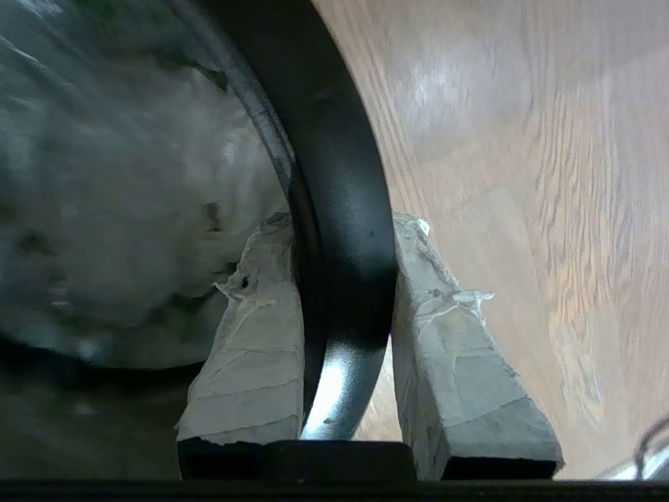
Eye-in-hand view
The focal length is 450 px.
the surface at (514, 319) distance from the surface at (567, 172) (cm): 23.2
the surface at (501, 141) camera distance (cm): 60.9
the surface at (646, 256) distance from viewpoint (cm): 74.9
distance camera to the surface at (460, 135) (cm): 59.9
